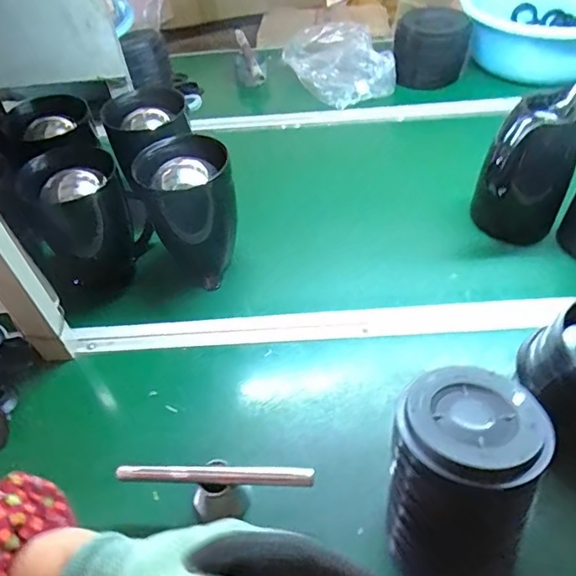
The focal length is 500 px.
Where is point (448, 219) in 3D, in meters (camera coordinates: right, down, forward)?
(0.269, -0.114, 0.838)

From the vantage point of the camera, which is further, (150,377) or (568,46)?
(568,46)

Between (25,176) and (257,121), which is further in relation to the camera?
(257,121)

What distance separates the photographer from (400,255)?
0.801 metres

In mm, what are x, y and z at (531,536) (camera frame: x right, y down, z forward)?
(261, 266, 539)

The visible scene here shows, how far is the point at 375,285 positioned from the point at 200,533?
0.533 metres

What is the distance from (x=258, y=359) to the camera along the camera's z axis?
67.7 cm

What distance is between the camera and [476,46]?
110.6 centimetres

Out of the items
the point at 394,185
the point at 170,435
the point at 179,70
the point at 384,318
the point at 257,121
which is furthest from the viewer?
the point at 179,70

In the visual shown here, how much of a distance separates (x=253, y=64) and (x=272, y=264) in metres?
0.565

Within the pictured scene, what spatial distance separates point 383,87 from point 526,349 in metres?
0.762

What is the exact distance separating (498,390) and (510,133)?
1.336 feet

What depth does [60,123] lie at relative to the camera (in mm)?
782

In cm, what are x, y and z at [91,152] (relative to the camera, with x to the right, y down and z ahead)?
(-28.1, -19.5, 71.9)

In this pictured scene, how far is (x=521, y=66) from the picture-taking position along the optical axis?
1114 millimetres

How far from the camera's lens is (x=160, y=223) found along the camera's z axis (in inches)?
32.45

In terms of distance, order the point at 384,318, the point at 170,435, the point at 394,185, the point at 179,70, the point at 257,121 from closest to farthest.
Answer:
the point at 170,435
the point at 384,318
the point at 394,185
the point at 257,121
the point at 179,70

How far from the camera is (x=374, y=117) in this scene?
3.491ft

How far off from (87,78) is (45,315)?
22.25 inches

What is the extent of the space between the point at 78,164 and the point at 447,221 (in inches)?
22.85

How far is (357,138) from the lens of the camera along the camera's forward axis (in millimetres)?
1010

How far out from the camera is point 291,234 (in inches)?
32.89
